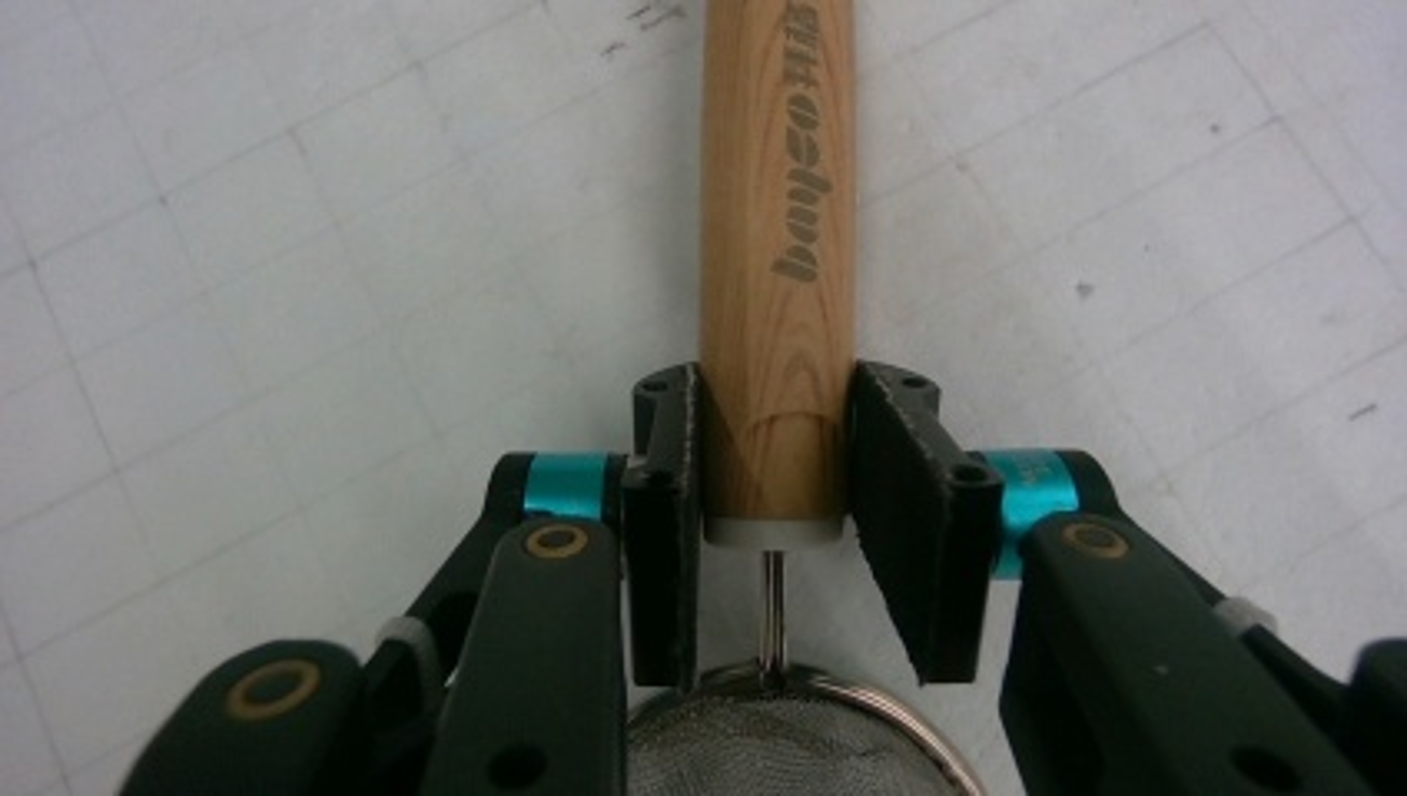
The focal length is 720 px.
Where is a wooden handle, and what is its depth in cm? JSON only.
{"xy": [774, 250], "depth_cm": 8.6}
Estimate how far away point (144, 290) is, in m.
0.113
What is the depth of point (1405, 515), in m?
0.103
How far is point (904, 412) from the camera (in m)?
0.075
